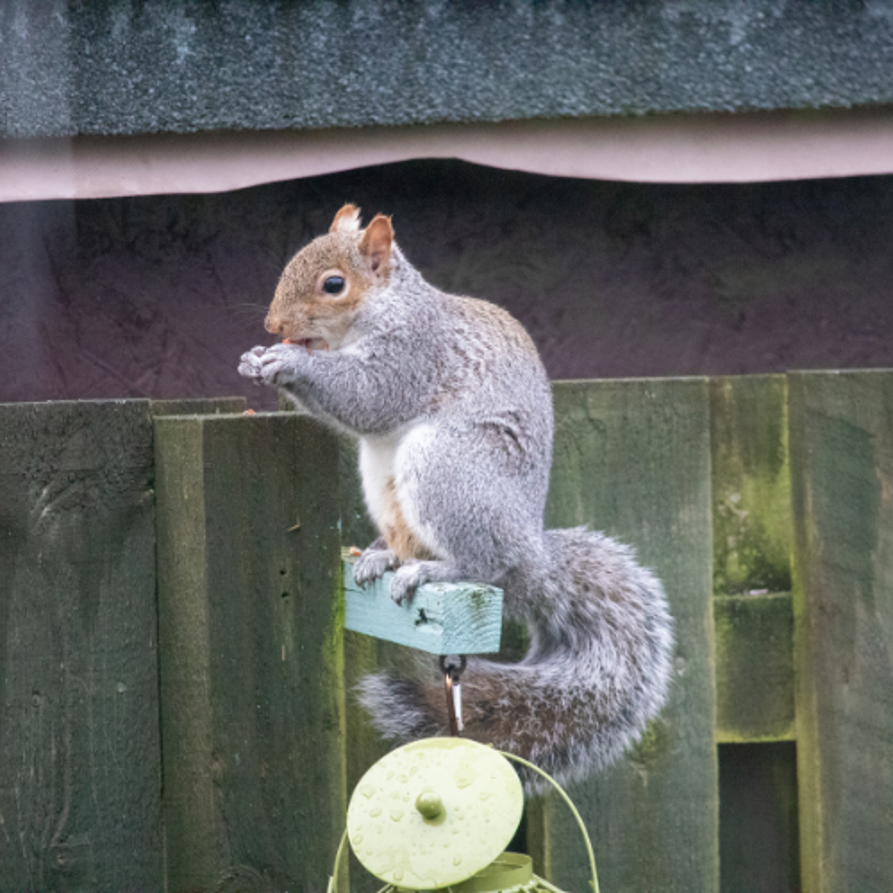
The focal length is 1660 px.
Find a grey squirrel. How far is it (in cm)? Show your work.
Position in the image: (465, 500)
Edge pixels: (325, 238), (609, 758)
Size in the image = √((609 - 325)² + (758 - 238)²) = 592 px
Real size ≈ 27.0 cm
Distance from the camera = focal length · real size / size in the image = 1660 · 27.0 / 592 = 75.7 cm
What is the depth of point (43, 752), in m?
0.675
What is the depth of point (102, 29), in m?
0.814
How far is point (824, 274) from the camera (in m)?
0.964
